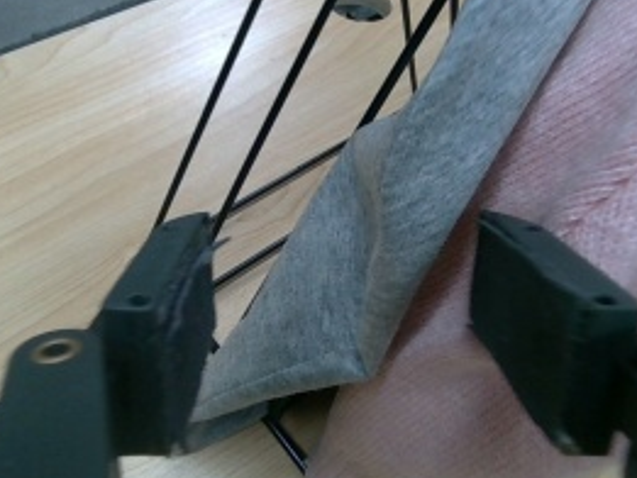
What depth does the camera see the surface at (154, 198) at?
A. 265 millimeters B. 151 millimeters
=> A.
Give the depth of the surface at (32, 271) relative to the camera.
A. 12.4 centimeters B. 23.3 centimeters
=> B.
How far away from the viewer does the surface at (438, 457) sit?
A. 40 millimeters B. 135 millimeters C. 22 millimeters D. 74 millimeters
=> B.
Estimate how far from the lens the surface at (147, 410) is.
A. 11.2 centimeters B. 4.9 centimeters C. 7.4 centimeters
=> C.
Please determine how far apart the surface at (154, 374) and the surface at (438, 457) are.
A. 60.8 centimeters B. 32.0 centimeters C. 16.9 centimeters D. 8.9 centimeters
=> D.
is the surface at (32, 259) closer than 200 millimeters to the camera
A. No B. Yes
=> A.
